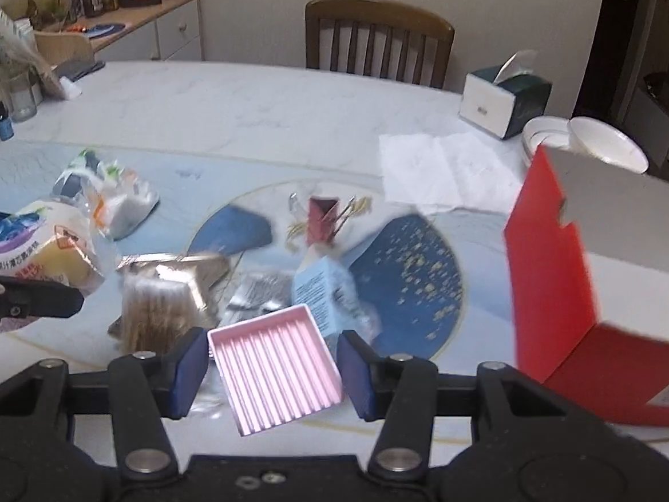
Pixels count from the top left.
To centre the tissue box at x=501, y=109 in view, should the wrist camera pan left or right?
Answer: Right.
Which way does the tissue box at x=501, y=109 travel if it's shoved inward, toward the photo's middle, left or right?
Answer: Left.
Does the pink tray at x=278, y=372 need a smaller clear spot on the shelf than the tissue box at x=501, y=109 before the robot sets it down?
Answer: Yes.
